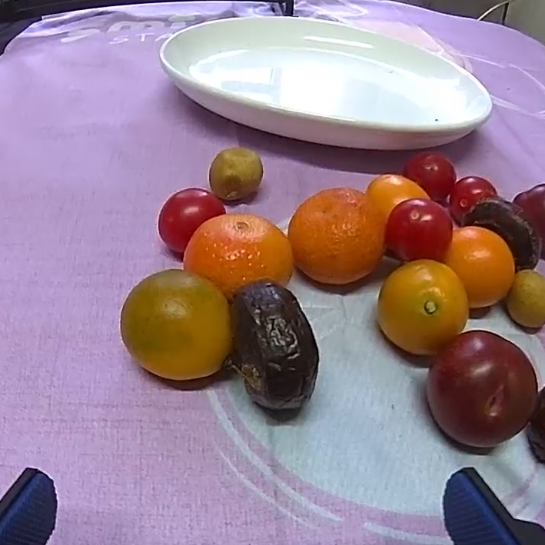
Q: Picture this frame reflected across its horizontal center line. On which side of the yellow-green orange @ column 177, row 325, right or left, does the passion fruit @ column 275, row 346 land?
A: Right
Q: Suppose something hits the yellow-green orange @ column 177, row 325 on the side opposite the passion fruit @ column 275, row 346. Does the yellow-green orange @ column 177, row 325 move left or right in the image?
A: Right
